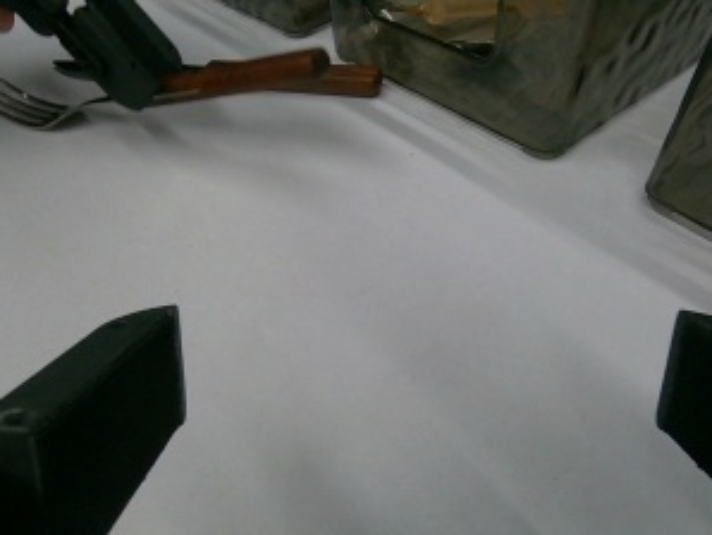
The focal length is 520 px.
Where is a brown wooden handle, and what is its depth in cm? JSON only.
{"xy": [225, 77], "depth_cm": 24.0}
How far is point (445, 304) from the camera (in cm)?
17.3
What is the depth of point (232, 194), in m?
0.219
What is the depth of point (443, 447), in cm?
14.1
